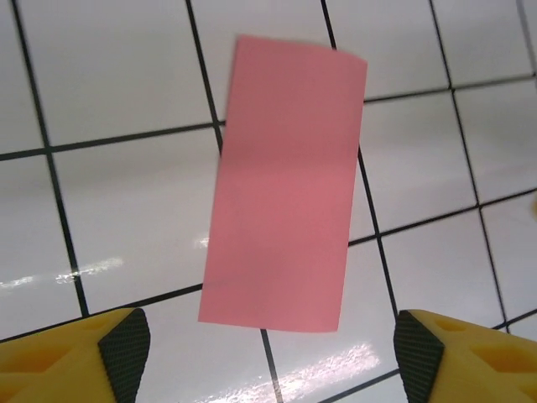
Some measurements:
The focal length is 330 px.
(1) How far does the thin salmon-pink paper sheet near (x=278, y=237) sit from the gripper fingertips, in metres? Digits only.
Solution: 0.132
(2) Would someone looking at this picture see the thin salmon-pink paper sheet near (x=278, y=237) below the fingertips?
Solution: no
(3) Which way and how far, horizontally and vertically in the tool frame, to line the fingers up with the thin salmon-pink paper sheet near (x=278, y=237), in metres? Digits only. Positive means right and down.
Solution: 0.006, 0.048
